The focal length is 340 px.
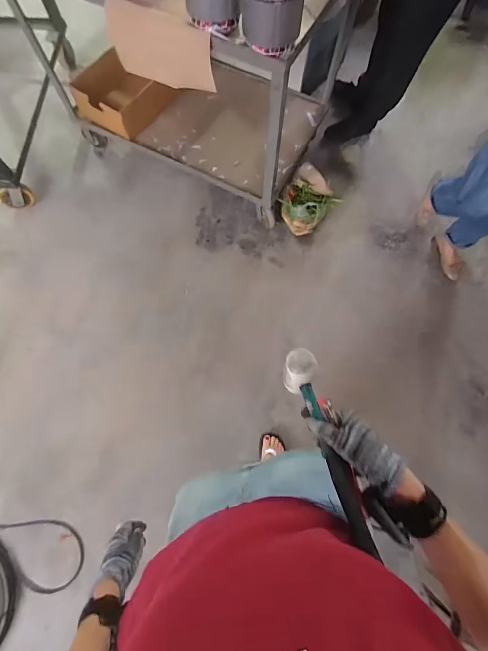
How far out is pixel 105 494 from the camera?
1.278 metres

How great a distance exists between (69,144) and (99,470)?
154.1cm

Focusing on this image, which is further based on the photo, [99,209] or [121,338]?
[99,209]

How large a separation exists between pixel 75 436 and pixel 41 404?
20.3cm

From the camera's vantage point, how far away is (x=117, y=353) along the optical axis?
1428 mm

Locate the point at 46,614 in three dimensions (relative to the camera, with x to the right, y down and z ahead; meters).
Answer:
(-0.636, 0.924, 1.159)

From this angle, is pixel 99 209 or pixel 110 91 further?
pixel 99 209

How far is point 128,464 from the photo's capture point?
51.69 inches

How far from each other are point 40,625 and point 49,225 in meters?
1.599

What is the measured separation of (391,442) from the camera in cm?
165.7

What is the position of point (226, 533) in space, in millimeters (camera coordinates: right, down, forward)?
(-20, 230, 396)

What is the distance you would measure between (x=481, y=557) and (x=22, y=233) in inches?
72.05

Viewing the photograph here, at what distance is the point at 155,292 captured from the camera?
59.48 inches

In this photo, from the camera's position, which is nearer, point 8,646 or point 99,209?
point 8,646

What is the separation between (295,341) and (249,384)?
0.264m

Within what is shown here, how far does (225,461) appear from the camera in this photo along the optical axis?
1335 millimetres

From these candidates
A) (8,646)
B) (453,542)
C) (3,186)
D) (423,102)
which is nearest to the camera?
(453,542)

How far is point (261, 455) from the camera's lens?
130.2 centimetres

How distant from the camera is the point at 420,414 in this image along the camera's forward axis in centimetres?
154.3

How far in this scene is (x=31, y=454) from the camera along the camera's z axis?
1.320 metres

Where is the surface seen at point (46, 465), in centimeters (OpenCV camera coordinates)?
(-72.5, 50.5, 128.4)

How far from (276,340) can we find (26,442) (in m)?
1.043

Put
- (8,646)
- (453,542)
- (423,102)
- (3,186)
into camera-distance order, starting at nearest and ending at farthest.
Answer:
(453,542), (8,646), (3,186), (423,102)
